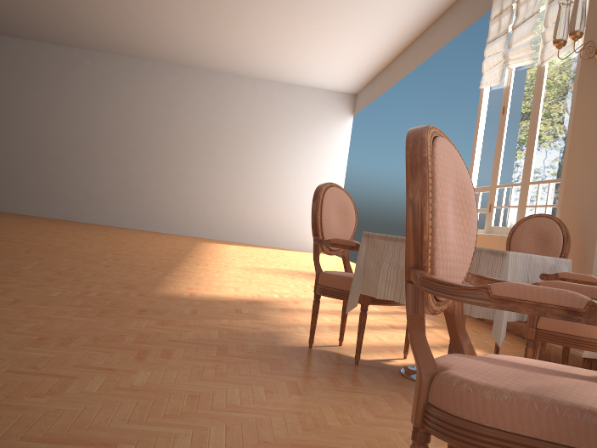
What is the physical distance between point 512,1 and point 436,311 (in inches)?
264

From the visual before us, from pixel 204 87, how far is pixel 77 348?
15421 mm

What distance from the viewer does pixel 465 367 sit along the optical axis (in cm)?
150

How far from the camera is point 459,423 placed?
4.46 ft

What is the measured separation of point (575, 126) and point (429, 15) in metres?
6.96

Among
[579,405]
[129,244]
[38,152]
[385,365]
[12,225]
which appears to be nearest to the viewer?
[579,405]

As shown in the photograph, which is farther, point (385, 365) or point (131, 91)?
point (131, 91)

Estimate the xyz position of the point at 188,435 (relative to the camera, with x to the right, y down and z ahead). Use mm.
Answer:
(-327, 635, 2280)

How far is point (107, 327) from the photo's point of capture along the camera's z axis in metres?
4.00

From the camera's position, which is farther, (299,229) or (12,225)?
(299,229)

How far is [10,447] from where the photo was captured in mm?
1998

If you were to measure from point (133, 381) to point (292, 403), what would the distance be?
61 cm

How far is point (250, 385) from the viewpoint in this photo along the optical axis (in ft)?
10.0

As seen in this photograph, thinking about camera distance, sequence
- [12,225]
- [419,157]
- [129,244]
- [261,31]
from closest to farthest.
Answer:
[419,157] < [129,244] < [12,225] < [261,31]

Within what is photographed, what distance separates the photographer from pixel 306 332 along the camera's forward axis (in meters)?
4.72

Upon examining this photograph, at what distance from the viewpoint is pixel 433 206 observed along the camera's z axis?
4.89ft

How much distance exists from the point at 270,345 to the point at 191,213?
14411 mm

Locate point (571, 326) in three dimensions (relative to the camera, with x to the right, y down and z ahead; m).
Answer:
(1.16, 0.44, 3.12)

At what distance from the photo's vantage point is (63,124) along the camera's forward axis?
17971 millimetres

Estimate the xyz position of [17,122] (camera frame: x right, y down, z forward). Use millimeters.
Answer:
(-6460, -2326, 17883)

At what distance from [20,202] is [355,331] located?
14.6 meters

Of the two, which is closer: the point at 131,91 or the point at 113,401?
the point at 113,401

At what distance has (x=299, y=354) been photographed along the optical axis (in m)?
3.90
